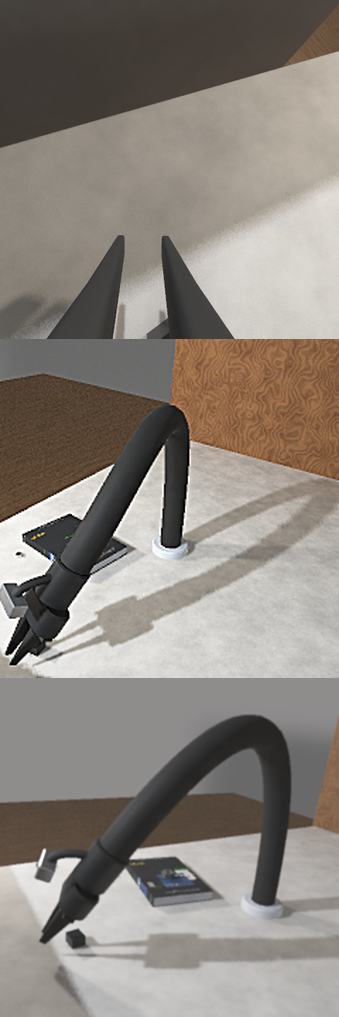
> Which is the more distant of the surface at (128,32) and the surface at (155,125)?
The surface at (128,32).
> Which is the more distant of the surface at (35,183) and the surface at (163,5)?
The surface at (163,5).
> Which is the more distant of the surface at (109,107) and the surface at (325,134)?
The surface at (109,107).
